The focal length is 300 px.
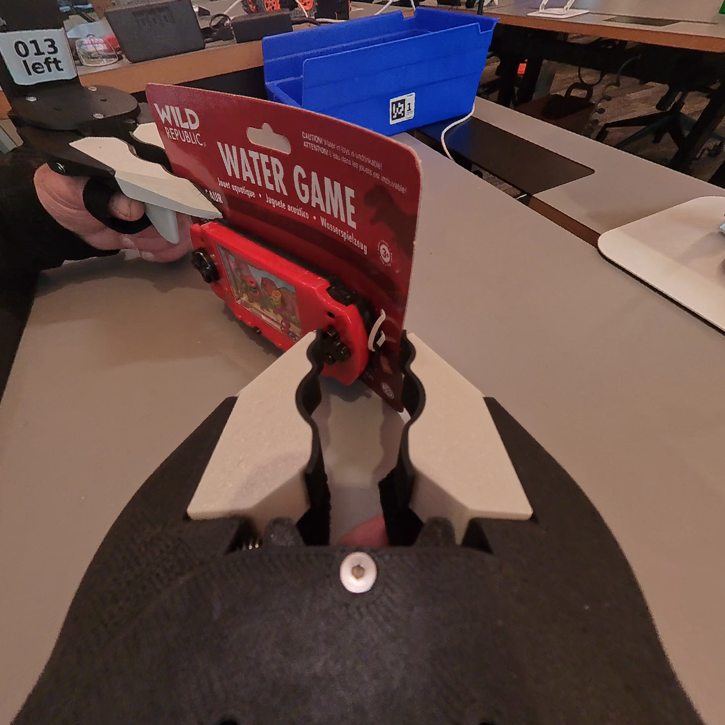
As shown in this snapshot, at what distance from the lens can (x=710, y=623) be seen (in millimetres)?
129

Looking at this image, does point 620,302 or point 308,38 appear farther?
point 308,38

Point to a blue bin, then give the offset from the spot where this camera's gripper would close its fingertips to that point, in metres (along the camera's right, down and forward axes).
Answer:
(384, 67), offset (0.028, -0.368, 0.242)

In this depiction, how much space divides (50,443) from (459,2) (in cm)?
278.9

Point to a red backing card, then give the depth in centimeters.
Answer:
(294, 184), 13.3 centimeters

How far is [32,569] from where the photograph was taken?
16.3 centimetres

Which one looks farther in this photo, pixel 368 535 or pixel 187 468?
pixel 368 535

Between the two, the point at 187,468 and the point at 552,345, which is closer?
the point at 187,468

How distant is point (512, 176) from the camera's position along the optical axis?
36.6cm

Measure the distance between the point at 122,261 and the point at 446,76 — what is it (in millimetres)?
494

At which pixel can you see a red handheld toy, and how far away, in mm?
(270, 290), 169 mm

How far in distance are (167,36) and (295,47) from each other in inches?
8.35

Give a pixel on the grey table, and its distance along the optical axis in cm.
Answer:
(510, 353), 21.9 cm

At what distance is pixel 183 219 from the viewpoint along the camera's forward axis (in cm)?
28.1

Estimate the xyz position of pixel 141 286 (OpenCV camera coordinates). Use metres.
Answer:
(-0.219, -0.075, 0.301)

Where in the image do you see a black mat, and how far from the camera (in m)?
[510, 157], 0.396 m

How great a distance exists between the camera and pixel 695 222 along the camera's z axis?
0.918 ft

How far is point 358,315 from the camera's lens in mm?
140

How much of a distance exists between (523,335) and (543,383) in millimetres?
41

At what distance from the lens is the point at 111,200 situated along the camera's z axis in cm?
21.4

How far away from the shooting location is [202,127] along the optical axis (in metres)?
0.157

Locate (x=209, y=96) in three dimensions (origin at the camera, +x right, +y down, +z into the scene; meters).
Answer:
(-0.071, -0.123, 0.141)
